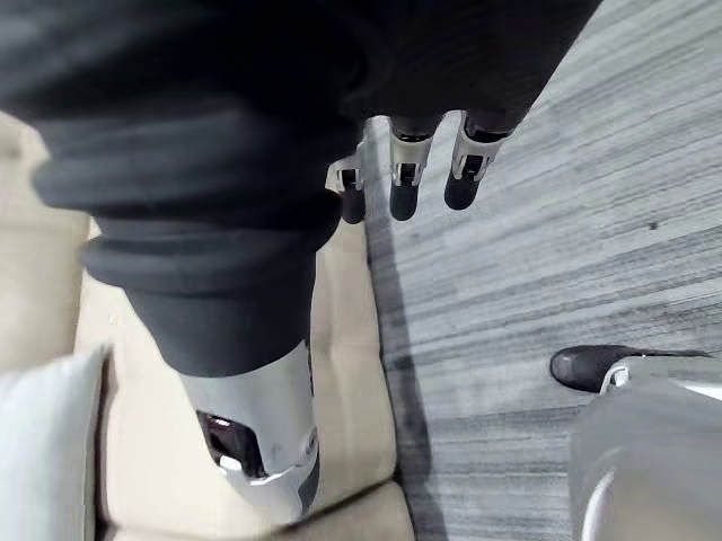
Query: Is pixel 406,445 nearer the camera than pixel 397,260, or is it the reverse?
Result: pixel 406,445
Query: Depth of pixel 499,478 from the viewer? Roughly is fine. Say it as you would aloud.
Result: fifty-eight centimetres
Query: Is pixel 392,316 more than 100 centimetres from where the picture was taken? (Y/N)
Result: N
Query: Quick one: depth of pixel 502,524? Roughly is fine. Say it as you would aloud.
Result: fifty-six centimetres
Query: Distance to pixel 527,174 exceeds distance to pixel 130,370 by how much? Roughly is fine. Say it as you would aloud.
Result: ten centimetres
